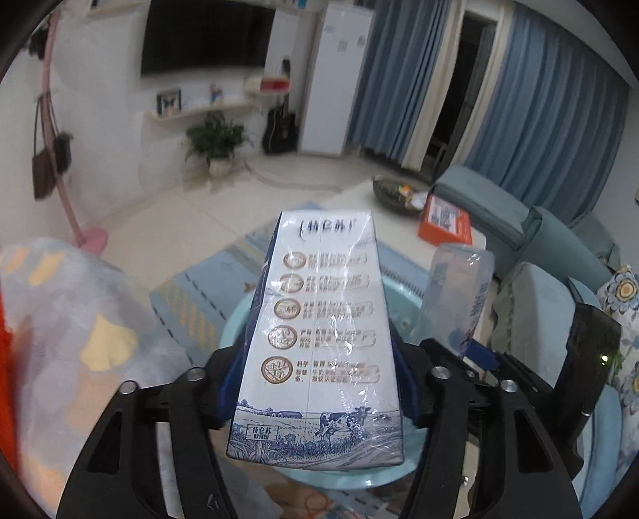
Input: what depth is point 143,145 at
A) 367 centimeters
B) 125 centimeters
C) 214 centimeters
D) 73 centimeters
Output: B)
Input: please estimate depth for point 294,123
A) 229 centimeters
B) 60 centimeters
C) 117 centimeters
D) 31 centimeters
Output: A)
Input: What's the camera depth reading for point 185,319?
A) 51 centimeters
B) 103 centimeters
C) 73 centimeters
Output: A)
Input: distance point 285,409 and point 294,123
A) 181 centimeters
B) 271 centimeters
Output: B)
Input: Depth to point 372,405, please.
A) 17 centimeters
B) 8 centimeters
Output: B)
